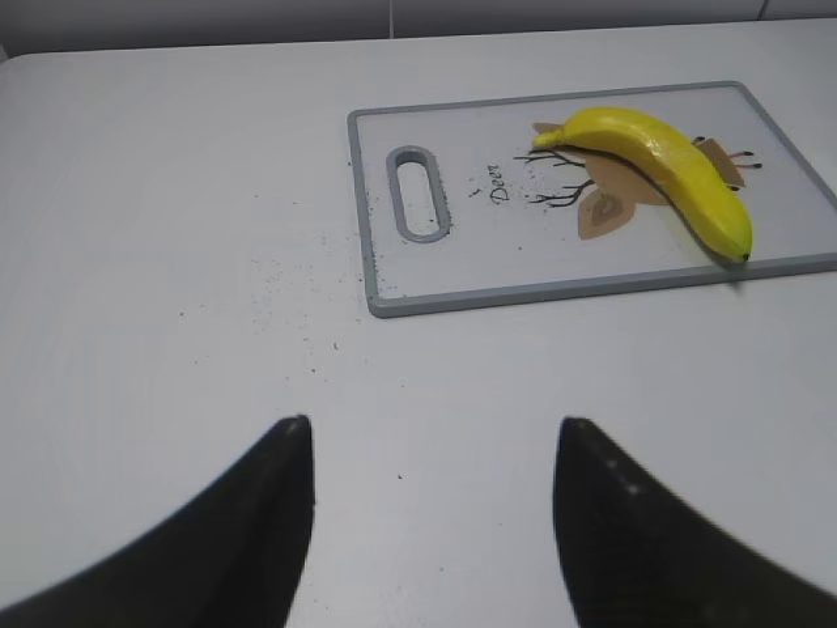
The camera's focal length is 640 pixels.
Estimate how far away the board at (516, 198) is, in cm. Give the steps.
Physical span ≈ 35.9 cm
Edge pixels: (358, 215), (811, 168)
Apparent span = √((811 - 358)² + (215 - 168)²) = 455 px
Distance = focal length × physical span / apparent span = 640 × 35.9 / 455 = 50.5 cm
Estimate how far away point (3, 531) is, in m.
0.336
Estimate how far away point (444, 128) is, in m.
0.546
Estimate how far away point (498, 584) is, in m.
0.322
